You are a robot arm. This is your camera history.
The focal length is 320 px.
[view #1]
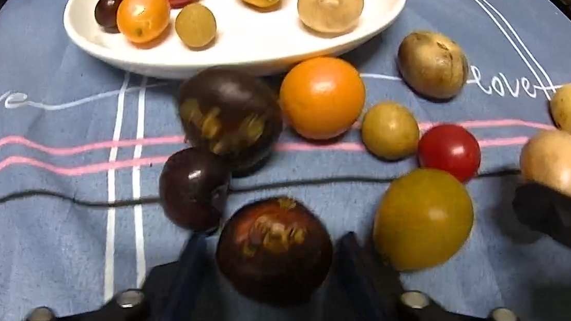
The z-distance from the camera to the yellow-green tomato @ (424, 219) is 10 centimeters.
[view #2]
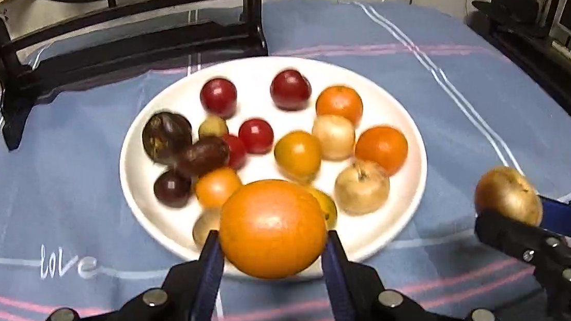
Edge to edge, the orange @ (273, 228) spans 4 centimeters.
